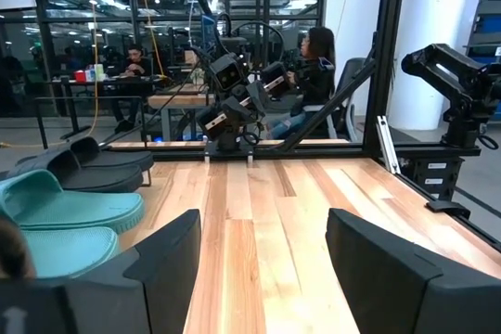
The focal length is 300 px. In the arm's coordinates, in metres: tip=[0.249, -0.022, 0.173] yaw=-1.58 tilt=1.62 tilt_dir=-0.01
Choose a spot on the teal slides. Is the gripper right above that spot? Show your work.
Teal slides: pixel (49, 218)
Spot straight below the gripper: below the image
Error right in the image ~ -0.235 m
Error up in the image ~ 0.222 m
Image right, in the arm's axes = (cos(yaw), sin(yaw)) = (cos(-1.58), sin(-1.58)) = (-0.009, -1.000)
Image up, in the arm's axes = (-sin(yaw), cos(yaw)) = (1.000, -0.009)
Move = error right * image right + error up * image up = -0.235 * (-0.009, -1.000) + 0.222 * (1.000, -0.009) = (0.224, 0.233) m
New position = tip + move = (0.249, -0.022) + (0.224, 0.233) = (0.473, 0.211) m
Length of the move = sqrt(0.224**2 + 0.233**2) = 0.323 m
Lined up (within 0.02 m)? 0.323 >= 0.02, so no
